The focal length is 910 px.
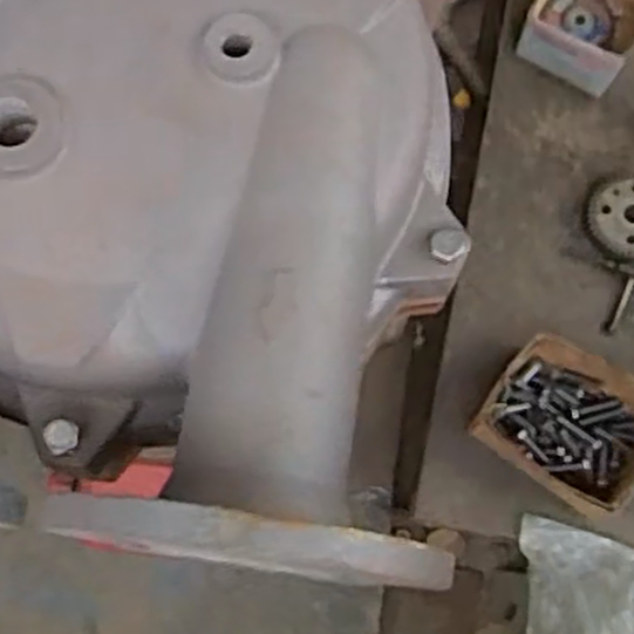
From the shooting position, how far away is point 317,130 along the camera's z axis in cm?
40.2

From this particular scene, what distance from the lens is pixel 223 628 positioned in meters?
1.07

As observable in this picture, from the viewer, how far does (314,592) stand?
3.515ft

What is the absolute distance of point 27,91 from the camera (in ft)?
1.32

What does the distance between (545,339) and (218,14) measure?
677 millimetres

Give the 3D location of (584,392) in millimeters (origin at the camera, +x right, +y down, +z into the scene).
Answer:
(292, 84, 1004)

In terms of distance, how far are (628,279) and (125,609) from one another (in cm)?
71.3

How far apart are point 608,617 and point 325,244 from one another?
2.450 ft

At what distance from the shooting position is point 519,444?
1.00 m

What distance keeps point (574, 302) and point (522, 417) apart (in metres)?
0.15

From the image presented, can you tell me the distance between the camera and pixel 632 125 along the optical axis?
1.12 meters

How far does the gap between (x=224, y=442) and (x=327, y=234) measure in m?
0.10

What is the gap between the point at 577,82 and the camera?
110.1cm

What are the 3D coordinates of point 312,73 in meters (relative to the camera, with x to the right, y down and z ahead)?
(-0.002, -0.105, 0.406)

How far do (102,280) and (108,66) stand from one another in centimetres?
9.6

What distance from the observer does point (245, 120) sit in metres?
0.40

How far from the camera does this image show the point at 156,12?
41.4cm

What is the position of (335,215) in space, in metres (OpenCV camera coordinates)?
(0.008, -0.043, 0.396)
